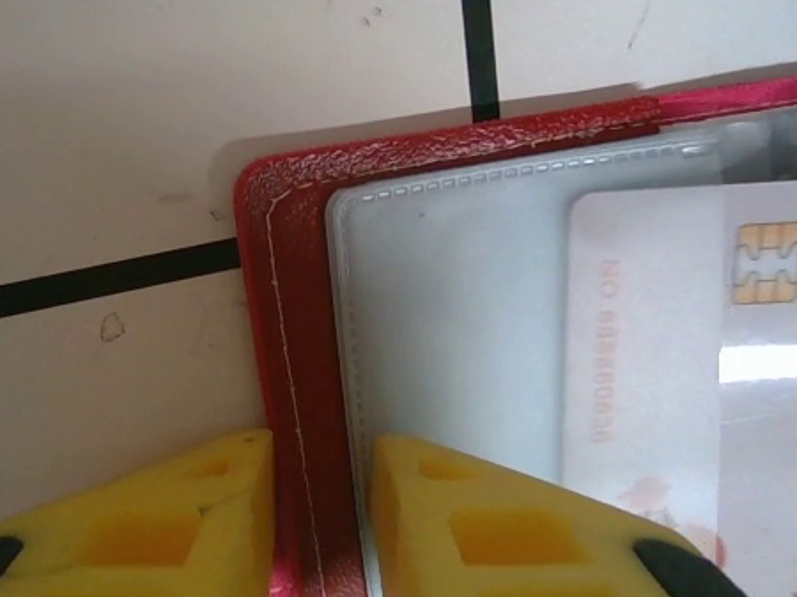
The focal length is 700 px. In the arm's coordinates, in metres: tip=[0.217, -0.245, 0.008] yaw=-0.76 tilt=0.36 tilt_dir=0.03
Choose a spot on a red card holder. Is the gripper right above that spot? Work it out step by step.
Red card holder: pixel (286, 192)
Spot straight below the gripper: (326, 464)
Gap right in the image ≈ -0.005 m
Gap up in the image ≈ 0.037 m
Image right, in the arm's axes = (cos(yaw), sin(yaw)) = (cos(-0.76), sin(-0.76)) = (0.725, -0.689)
Image up, in the arm's axes = (-sin(yaw), cos(yaw)) = (0.689, 0.725)
Move = gap right * image right + gap up * image up = -0.005 * (0.725, -0.689) + 0.037 * (0.689, 0.725) = (0.022, 0.030) m
Target = tip + move = (0.217, -0.245) + (0.022, 0.030) = (0.239, -0.215) m
Distance to move = sqrt(0.022^2 + 0.030^2) = 0.037 m
Lined up (within 0.02 m)? 0.037 >= 0.02, so no
